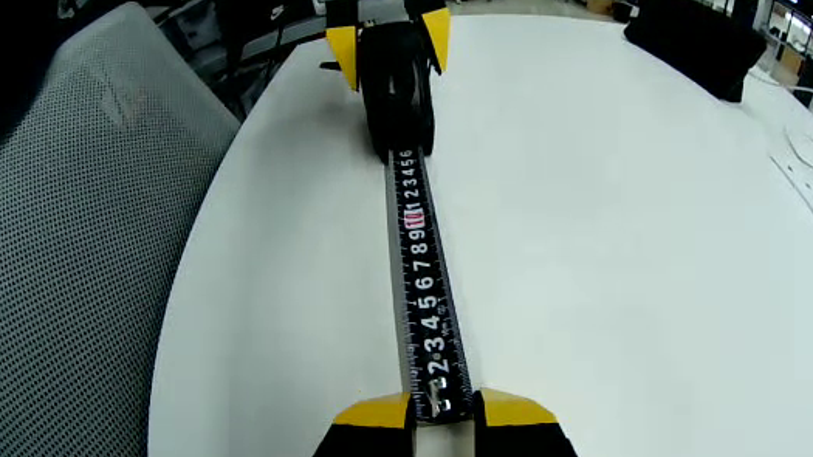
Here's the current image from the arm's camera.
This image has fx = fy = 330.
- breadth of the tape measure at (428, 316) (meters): 0.024
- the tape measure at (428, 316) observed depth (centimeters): 13.5
